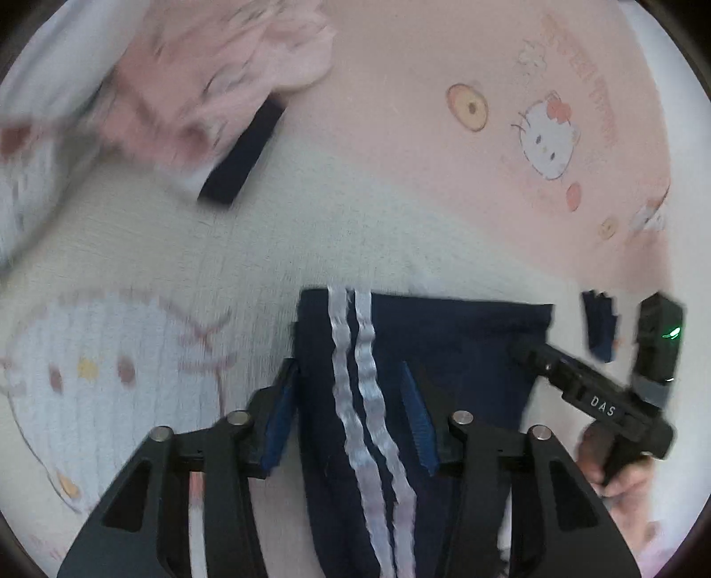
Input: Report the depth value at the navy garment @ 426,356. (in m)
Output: 0.156 metres
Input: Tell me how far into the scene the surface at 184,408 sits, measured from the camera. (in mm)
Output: 100 millimetres
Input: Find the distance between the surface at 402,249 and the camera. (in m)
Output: 0.178 metres
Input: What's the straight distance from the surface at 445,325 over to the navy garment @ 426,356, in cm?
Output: 2.5 centimetres
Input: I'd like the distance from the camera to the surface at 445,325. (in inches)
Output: 6.5 inches
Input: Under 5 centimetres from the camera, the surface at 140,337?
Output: No
